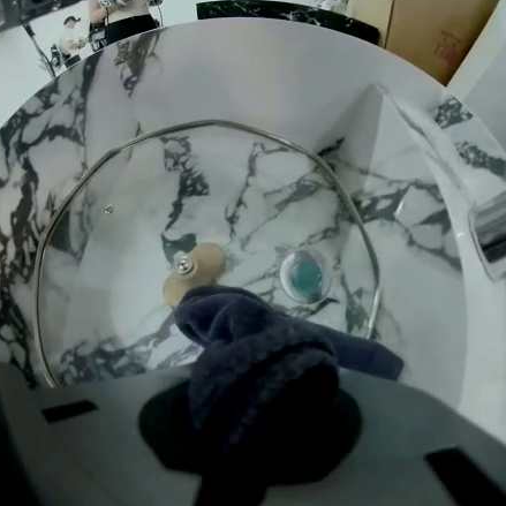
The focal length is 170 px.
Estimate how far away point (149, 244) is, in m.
0.181
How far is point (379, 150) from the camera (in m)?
0.121
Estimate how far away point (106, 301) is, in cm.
16.1
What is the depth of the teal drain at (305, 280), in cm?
18.5
